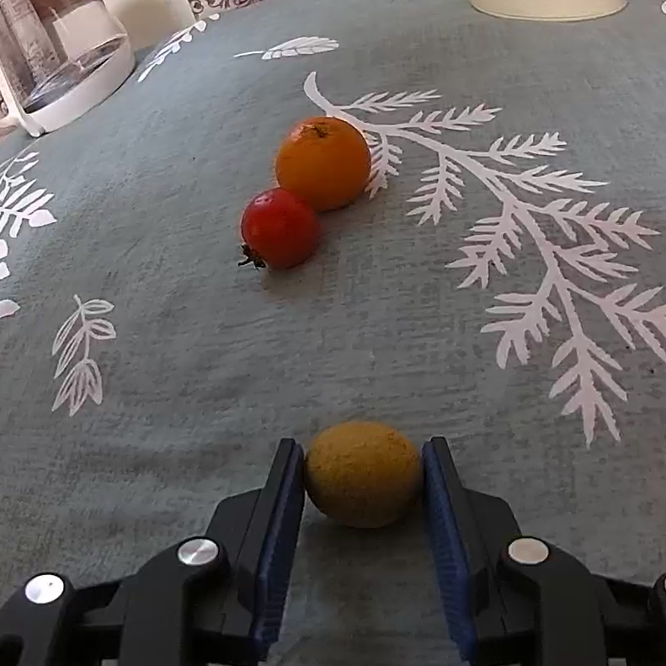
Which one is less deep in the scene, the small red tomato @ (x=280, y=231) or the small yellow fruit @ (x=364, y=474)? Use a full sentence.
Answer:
Looking at the small red tomato @ (x=280, y=231) and the small yellow fruit @ (x=364, y=474), the camera sits closer to the small yellow fruit.
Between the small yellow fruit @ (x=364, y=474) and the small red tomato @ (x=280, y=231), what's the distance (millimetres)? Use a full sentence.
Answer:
The straight-line distance between the small yellow fruit @ (x=364, y=474) and the small red tomato @ (x=280, y=231) is 101 millimetres.
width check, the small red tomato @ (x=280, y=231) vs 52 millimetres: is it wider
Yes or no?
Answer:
No
